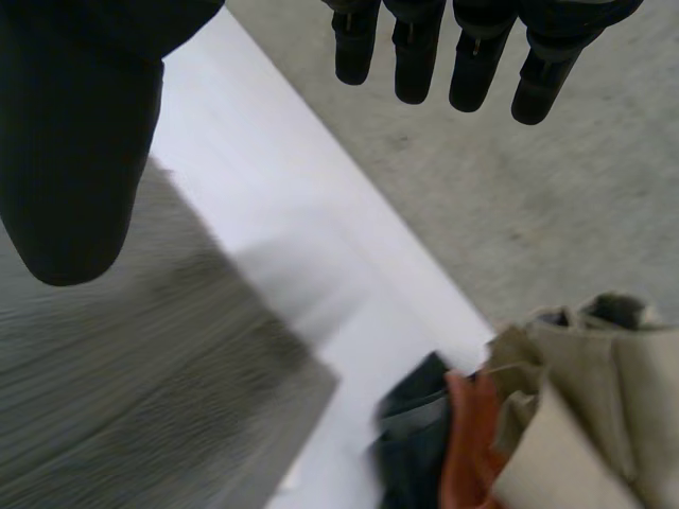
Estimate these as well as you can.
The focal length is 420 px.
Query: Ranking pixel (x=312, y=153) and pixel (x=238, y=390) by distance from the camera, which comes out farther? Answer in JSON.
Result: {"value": "pixel (x=312, y=153)"}
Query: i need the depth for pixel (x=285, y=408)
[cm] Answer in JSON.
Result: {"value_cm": 24.5}
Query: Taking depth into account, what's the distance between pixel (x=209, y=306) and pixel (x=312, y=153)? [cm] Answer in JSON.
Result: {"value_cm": 31.8}
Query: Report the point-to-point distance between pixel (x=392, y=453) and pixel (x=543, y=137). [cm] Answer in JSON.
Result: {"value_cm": 44.2}
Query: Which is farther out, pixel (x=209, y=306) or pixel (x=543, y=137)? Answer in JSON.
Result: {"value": "pixel (x=543, y=137)"}
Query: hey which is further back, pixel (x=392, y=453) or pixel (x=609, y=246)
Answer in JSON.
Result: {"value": "pixel (x=609, y=246)"}
